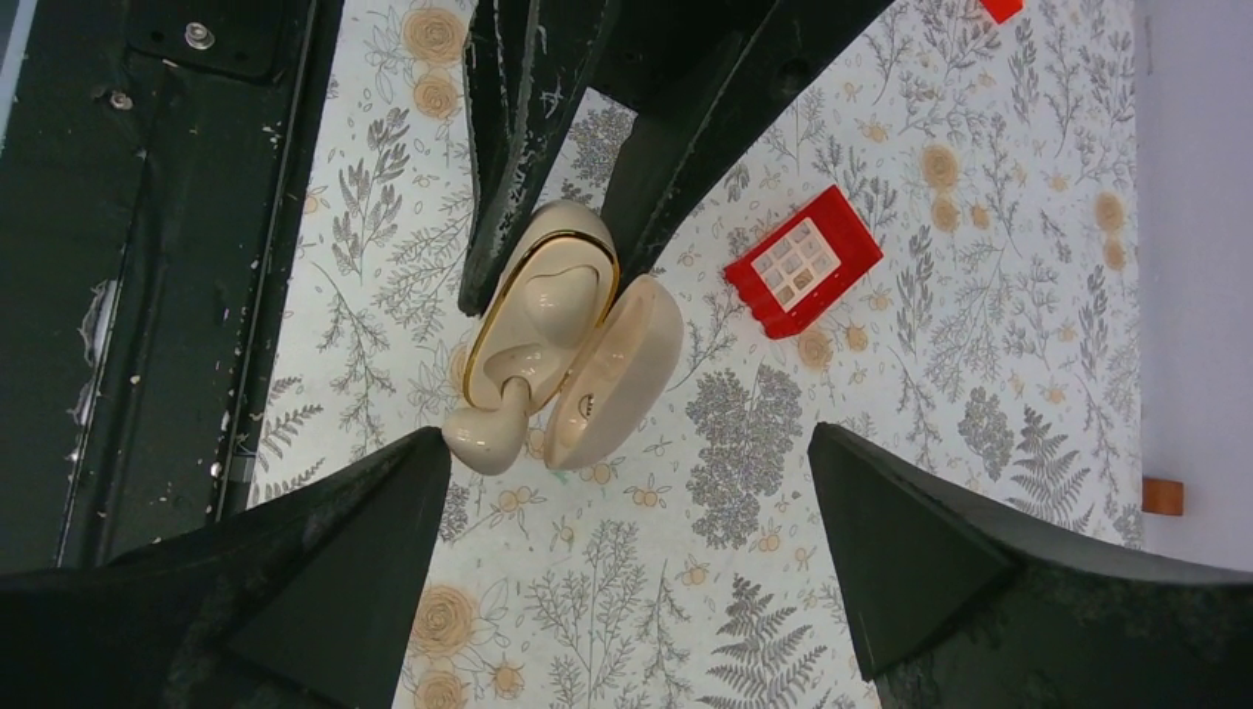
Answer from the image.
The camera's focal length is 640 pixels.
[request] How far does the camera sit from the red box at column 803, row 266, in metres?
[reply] I'd estimate 0.472 metres.
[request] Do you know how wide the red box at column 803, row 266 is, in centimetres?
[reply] It's about 6.8 centimetres across.
